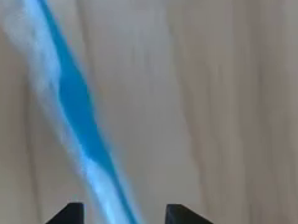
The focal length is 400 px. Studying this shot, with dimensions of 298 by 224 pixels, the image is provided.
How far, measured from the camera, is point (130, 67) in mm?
138

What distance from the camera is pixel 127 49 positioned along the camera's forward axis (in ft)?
0.447

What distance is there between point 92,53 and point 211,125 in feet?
0.163

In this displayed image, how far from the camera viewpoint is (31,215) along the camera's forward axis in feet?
0.442

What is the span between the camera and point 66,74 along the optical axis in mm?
132

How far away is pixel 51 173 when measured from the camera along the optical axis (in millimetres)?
135

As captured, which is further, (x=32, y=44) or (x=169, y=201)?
(x=169, y=201)

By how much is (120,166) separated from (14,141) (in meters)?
0.038

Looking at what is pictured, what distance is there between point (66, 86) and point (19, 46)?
2.0cm

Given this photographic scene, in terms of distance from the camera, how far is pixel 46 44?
0.128 m

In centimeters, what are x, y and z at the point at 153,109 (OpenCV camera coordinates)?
(0.1, 0.0, 14.2)

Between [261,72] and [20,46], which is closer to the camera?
[20,46]

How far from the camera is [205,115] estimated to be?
5.82 inches

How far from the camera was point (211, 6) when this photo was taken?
0.468 feet

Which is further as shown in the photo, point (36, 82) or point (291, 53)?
point (291, 53)

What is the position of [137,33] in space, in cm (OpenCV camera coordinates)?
(-0.4, -2.5, 13.7)

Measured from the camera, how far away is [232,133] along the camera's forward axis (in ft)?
0.499

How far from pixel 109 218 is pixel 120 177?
1.6 cm

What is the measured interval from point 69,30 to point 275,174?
93mm

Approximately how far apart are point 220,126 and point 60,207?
64 mm

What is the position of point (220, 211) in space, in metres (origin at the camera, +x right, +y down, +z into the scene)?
(0.026, 0.038, 0.156)
